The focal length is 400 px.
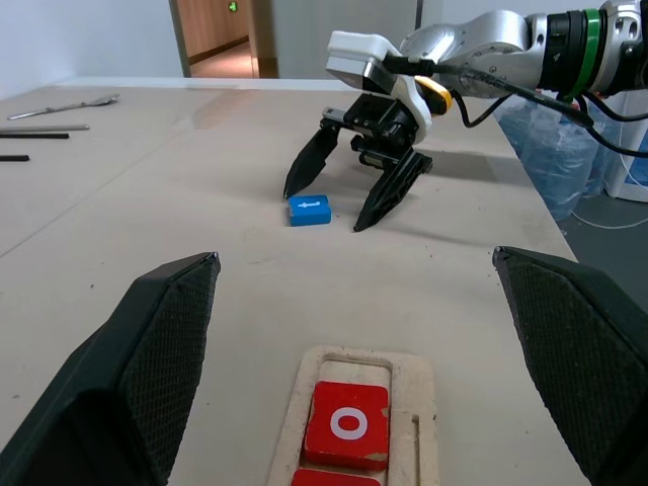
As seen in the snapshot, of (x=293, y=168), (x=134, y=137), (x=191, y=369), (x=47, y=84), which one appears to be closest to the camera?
(x=191, y=369)

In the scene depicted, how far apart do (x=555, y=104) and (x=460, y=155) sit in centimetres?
15.4

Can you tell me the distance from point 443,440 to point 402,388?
2.6 centimetres

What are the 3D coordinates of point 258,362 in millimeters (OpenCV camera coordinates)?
(-33, 59, 193)

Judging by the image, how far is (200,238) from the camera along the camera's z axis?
28.4 centimetres

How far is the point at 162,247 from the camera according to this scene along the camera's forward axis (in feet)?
0.901

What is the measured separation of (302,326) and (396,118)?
183 mm

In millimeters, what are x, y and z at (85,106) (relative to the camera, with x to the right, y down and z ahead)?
(-364, -205, 595)

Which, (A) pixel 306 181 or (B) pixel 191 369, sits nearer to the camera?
(B) pixel 191 369

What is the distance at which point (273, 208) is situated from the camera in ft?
1.047

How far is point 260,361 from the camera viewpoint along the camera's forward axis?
0.193 metres

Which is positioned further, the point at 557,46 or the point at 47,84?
the point at 47,84

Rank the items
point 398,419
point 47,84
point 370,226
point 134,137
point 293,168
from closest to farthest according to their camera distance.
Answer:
point 398,419 < point 370,226 < point 293,168 < point 134,137 < point 47,84

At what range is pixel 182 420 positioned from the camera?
76 millimetres

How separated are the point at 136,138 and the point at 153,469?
476 millimetres

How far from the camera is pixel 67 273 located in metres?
0.253

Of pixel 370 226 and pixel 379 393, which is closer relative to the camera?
pixel 379 393

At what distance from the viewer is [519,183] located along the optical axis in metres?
0.356

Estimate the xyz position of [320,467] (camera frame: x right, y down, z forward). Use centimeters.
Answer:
(-0.2, 8.5, 14.8)

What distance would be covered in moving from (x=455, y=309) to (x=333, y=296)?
6.8 cm

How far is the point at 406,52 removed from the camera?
33.0 centimetres

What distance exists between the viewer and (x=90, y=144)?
17.81 inches

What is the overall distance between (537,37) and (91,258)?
0.358 m
